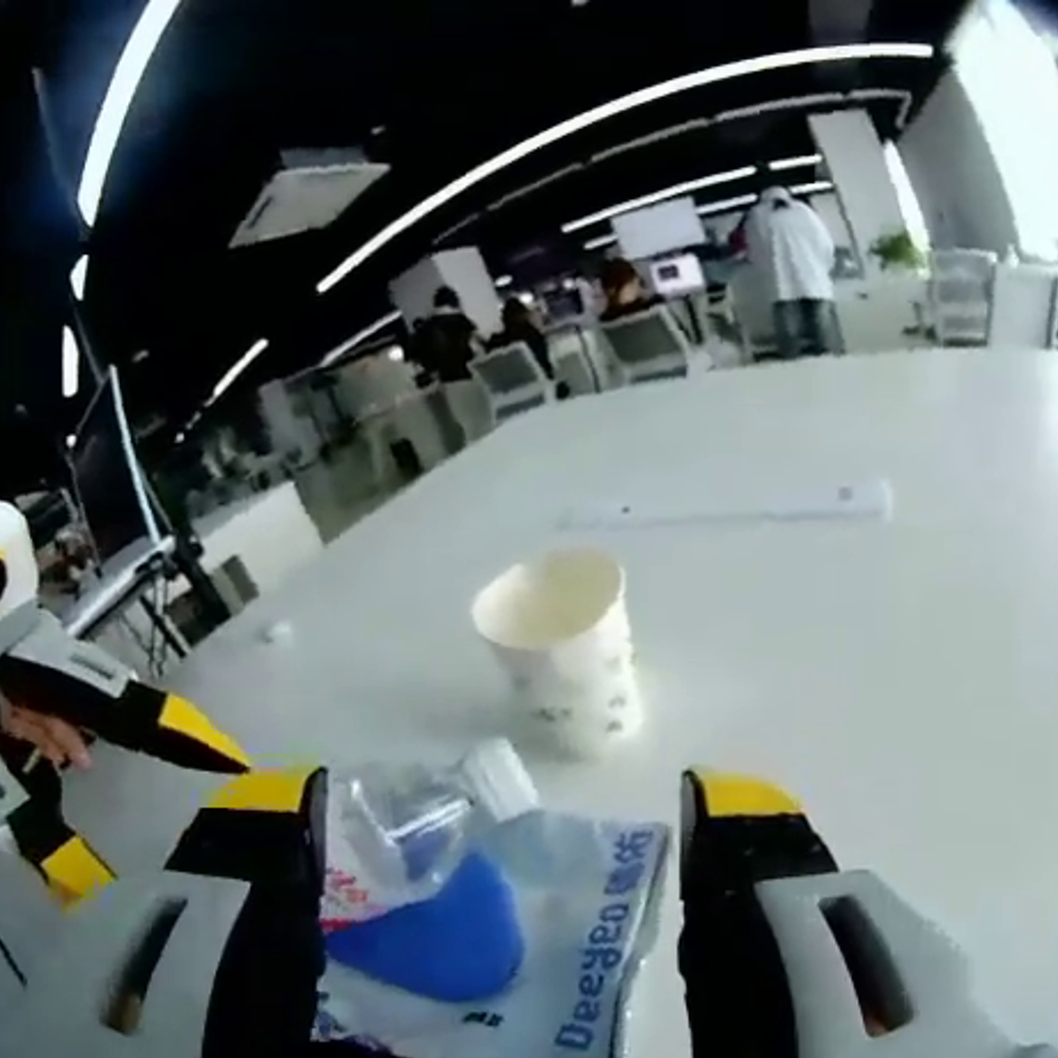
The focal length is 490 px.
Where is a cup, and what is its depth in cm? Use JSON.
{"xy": [563, 650], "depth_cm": 17.3}
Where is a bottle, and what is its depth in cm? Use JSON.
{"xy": [409, 806], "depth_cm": 15.8}
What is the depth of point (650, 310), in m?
2.045
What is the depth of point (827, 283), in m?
1.800
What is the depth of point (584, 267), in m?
3.139
